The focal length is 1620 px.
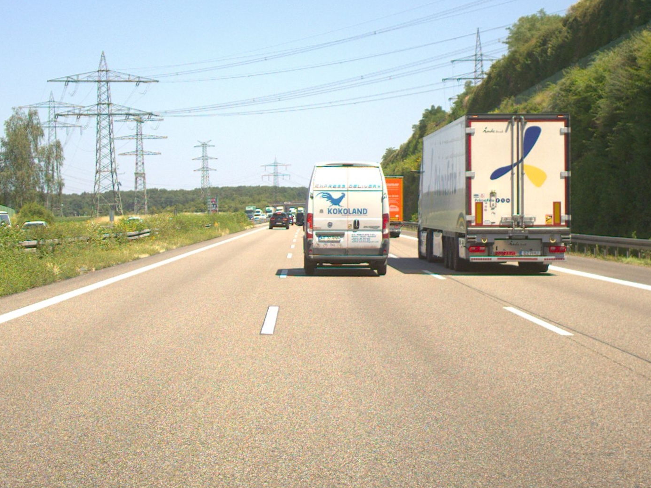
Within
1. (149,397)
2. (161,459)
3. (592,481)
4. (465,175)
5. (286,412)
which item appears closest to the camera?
(592,481)

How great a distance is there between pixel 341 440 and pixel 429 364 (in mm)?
5287

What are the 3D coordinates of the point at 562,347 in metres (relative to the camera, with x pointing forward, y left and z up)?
(18.18, -2.65, -1.15)

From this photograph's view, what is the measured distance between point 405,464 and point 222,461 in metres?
1.10

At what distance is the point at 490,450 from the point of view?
10372 millimetres

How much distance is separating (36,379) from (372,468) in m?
5.54

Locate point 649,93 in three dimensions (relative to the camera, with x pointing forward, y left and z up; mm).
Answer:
(66743, -13319, 6130)

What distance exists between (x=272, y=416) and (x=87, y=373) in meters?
3.66

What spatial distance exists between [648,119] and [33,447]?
5833 centimetres

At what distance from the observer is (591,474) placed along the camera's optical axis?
9.46 m

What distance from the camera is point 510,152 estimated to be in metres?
39.0

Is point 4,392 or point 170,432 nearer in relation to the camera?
point 170,432

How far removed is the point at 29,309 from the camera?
24618mm

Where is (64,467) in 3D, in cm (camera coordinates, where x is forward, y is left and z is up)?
(955, 155, -132)

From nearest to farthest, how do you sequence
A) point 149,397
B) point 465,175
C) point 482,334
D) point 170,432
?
point 170,432
point 149,397
point 482,334
point 465,175

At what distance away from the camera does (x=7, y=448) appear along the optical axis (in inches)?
403

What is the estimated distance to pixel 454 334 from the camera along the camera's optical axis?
1989 cm

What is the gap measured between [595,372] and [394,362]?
2057mm

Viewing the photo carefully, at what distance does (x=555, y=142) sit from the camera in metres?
39.0

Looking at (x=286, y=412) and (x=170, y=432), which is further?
(x=286, y=412)

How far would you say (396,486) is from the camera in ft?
29.5

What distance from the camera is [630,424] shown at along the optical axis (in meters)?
11.7

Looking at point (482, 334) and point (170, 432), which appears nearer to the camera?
point (170, 432)
